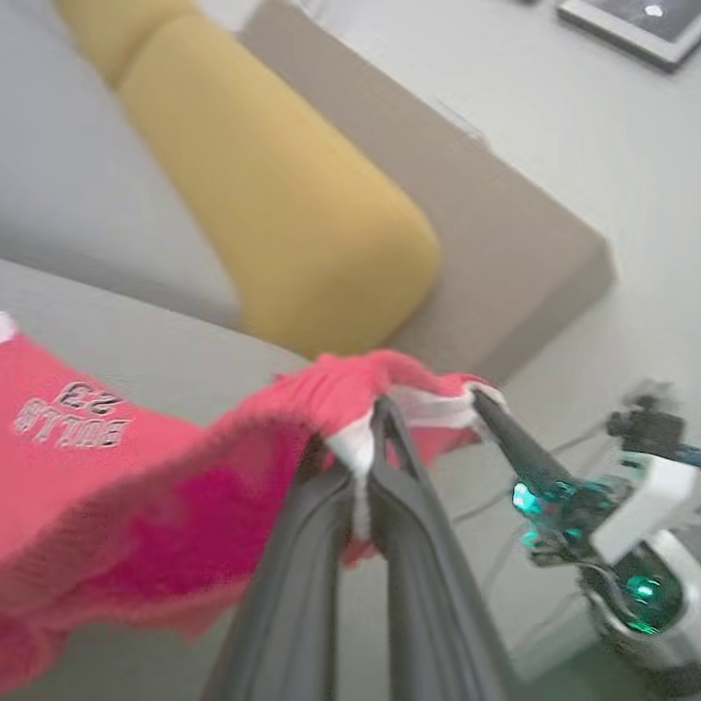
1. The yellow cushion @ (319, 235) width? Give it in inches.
About 13.3 in, judging by the image.
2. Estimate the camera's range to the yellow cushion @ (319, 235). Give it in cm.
85.6 cm.
